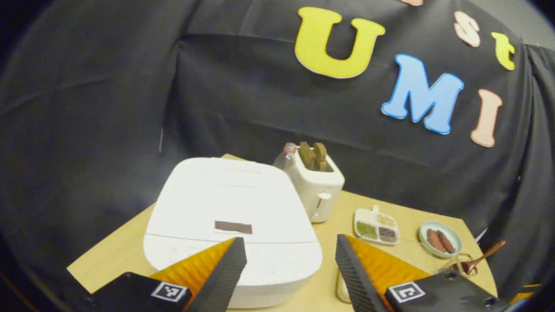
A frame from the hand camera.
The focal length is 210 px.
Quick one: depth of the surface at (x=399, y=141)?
75.5 centimeters
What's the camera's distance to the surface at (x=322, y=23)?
62.7 centimeters
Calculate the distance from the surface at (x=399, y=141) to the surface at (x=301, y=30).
66.0 centimeters
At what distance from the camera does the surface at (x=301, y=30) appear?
65.9 centimeters
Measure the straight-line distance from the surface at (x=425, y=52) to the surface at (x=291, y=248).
91.0 centimeters
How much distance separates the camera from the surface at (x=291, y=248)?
26.0 centimeters
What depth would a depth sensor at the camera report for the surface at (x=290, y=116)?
80.5 centimeters
